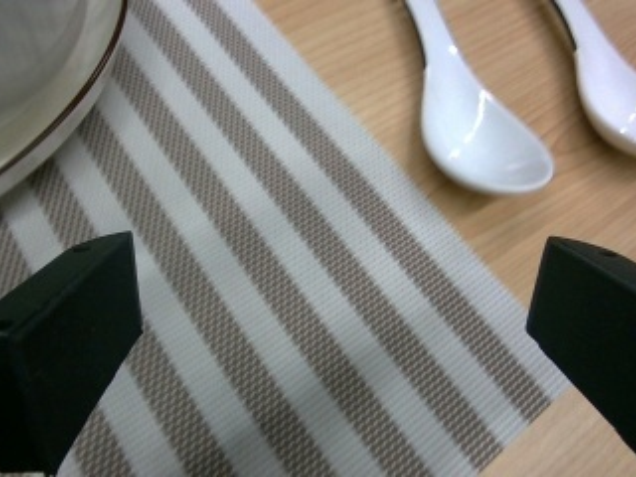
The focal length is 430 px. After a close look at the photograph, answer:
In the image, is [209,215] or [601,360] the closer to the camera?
[601,360]

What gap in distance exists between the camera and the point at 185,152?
0.157 m

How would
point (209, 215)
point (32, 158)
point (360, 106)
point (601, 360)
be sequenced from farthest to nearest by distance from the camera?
point (360, 106) > point (209, 215) > point (32, 158) > point (601, 360)

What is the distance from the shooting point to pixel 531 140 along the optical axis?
16.4 cm

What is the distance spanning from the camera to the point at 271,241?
0.147 metres

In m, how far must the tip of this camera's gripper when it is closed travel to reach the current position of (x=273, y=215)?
0.045

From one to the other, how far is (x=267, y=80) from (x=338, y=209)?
0.064 m

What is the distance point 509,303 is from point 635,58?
151 mm

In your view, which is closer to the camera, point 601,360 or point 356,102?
point 601,360

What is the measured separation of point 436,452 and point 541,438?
0.112ft

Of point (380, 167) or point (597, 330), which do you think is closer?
point (597, 330)

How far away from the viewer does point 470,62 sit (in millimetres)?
197

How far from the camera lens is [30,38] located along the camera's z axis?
4.16 inches

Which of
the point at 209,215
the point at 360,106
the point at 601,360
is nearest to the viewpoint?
the point at 601,360

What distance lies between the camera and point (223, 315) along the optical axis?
0.443 feet

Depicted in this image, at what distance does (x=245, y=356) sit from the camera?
131 millimetres

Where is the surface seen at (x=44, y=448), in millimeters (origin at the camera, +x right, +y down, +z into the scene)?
(-40, 31, 60)

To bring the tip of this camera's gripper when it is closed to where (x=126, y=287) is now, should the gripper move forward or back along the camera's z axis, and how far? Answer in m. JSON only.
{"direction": "back", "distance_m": 0.032}

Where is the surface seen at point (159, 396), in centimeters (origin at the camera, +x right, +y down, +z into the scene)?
(-4.6, 4.6, 12.3)

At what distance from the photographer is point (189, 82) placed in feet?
0.558

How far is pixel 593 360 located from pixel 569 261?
0.018m

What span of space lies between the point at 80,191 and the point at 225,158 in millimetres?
52

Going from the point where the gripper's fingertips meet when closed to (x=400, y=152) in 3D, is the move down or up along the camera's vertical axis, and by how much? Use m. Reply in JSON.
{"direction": "up", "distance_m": 0.041}

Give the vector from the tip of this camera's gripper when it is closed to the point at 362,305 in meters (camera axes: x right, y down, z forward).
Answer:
(0.011, 0.014, 0.029)

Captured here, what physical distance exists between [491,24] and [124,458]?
23.2 centimetres

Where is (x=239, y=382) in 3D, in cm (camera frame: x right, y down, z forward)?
(-2.4, 4.3, 12.8)

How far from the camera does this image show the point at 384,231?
15.5 cm
